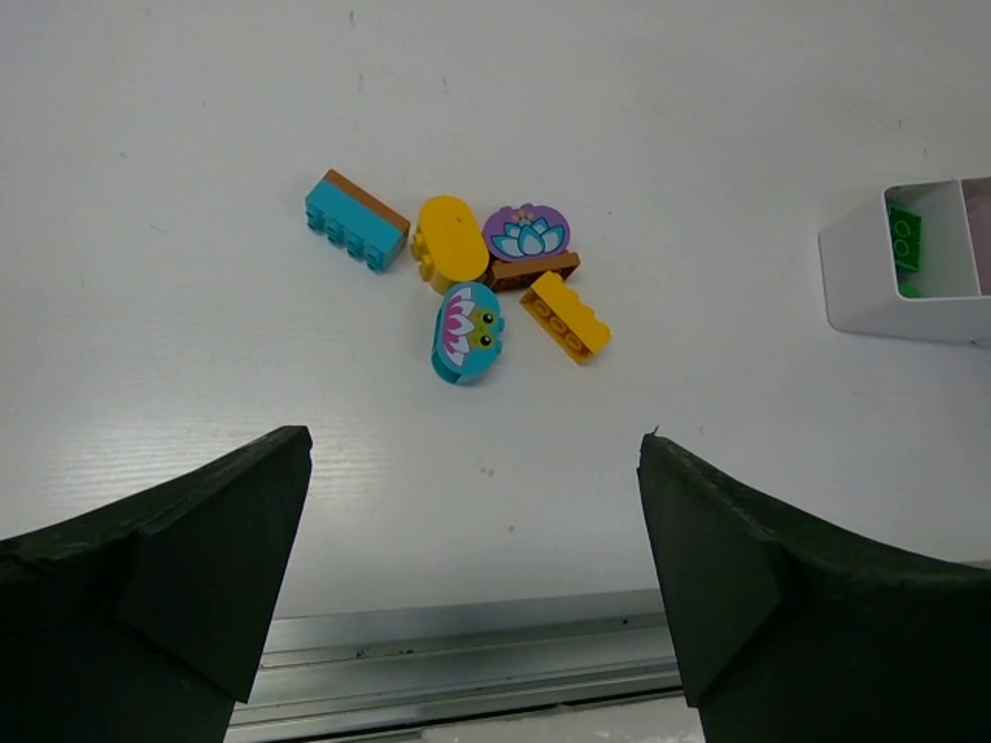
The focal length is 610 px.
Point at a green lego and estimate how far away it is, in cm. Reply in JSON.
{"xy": [906, 225], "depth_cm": 46.7}
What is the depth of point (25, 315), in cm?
36.0
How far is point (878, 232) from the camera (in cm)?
44.9
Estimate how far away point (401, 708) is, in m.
0.36
